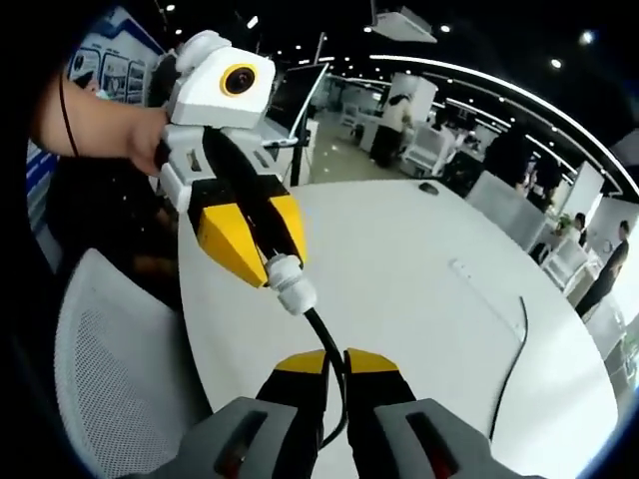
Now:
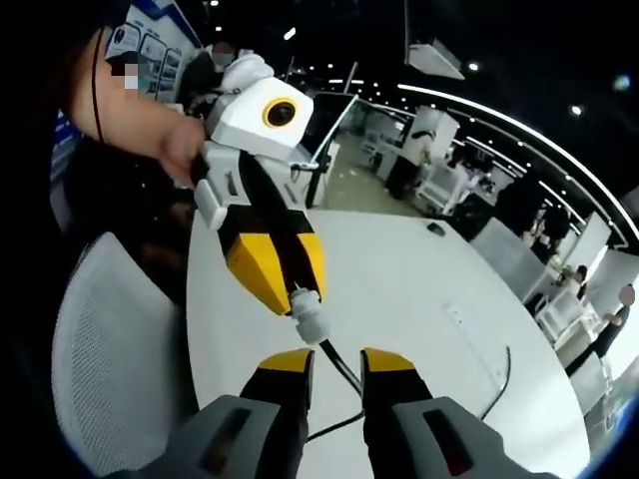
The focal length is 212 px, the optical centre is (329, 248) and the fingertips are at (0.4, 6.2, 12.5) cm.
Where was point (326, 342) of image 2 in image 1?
[312, 311]
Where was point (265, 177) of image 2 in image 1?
[232, 147]
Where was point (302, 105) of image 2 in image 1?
[261, 69]
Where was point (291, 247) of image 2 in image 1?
[262, 213]
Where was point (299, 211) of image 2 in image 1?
[270, 175]
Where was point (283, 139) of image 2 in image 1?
[246, 106]
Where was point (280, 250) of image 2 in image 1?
[250, 218]
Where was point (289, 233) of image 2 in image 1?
[260, 198]
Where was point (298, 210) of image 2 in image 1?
[269, 174]
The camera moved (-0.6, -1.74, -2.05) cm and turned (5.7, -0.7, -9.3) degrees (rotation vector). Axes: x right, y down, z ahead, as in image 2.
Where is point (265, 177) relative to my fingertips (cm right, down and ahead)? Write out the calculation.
In image 1: (232, 147)
Lens distortion: too large to triangulate
Depth ≈ 15.1 cm
Right of the camera ≈ -4.9 cm
Down from the camera ≈ -5.5 cm
From the fingertips = (right, down, depth) - fingertips = (-4.9, -5.5, 15.1) - (0.4, 6.2, 12.5) = (-5.3, -11.7, 2.6) cm
Between the fingers? no
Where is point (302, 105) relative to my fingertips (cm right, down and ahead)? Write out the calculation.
In image 1: (261, 69)
Lens distortion: too large to triangulate
Depth ≈ 13.8 cm
Right of the camera ≈ -2.2 cm
Down from the camera ≈ -11.3 cm
From the fingertips = (right, down, depth) - fingertips = (-2.2, -11.3, 13.8) - (0.4, 6.2, 12.5) = (-2.6, -17.5, 1.3) cm
Between the fingers? no
